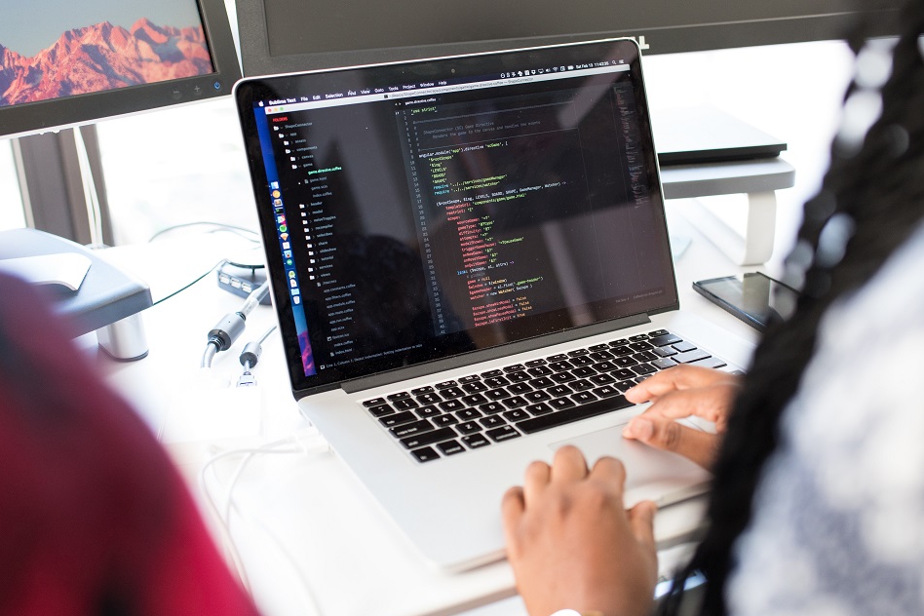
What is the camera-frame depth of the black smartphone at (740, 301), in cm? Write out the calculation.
Opposite edges: (693, 282), (797, 295)
True size across the view ≈ 12.3 cm
Size in pixels = √((797 - 693)² + (295 - 282)²) = 105 px
Focal length ≈ 860 px
Distance from the camera = focal length · true size / size in pixels = 860 · 12.3 / 105 = 100.7 cm
